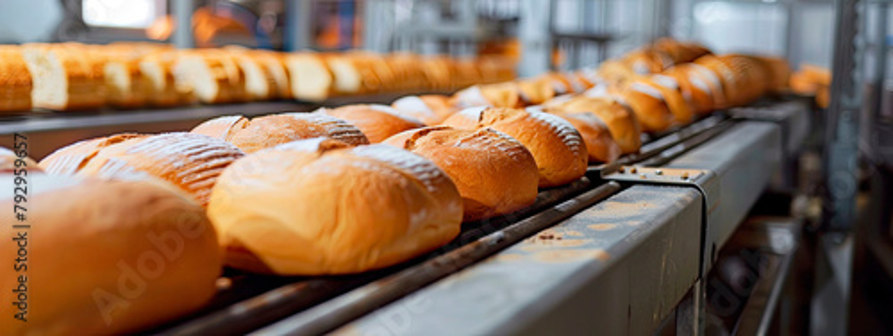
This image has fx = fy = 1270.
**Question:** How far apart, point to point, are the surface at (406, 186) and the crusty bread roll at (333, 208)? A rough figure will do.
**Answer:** 70 millimetres

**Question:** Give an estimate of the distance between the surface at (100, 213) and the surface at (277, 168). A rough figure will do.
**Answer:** 181 millimetres

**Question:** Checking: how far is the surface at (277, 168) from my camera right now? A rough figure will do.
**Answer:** 1014 millimetres

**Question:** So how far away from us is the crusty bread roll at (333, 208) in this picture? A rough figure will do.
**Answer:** 989 millimetres

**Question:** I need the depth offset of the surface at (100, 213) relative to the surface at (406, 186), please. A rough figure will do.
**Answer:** -161 millimetres

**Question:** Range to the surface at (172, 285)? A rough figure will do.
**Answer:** 895 millimetres

